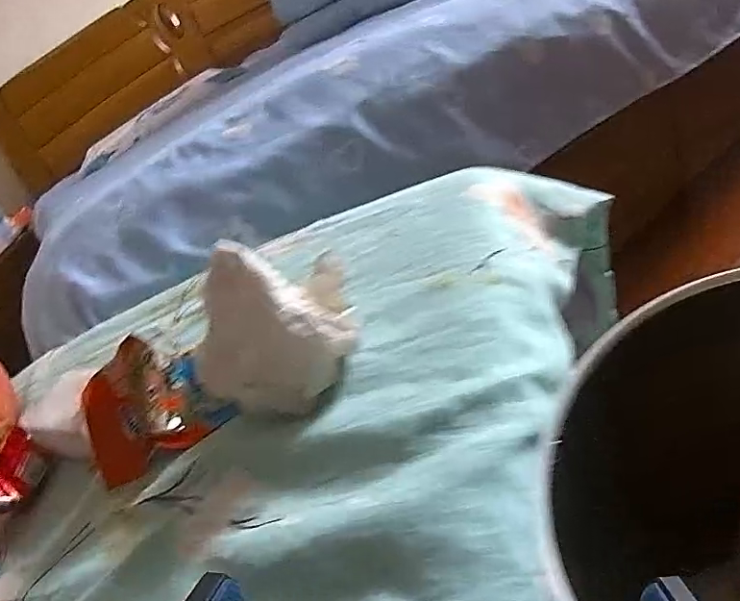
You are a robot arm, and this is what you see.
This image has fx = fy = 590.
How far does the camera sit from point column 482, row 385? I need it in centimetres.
That's 19.7 cm.

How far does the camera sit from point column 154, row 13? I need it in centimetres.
That's 226.9 cm.

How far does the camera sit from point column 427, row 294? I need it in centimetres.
That's 26.4 cm.

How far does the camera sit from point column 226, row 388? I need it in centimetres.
That's 23.6 cm.

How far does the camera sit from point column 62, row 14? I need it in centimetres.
That's 211.9 cm.

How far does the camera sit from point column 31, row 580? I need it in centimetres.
That's 24.4 cm.

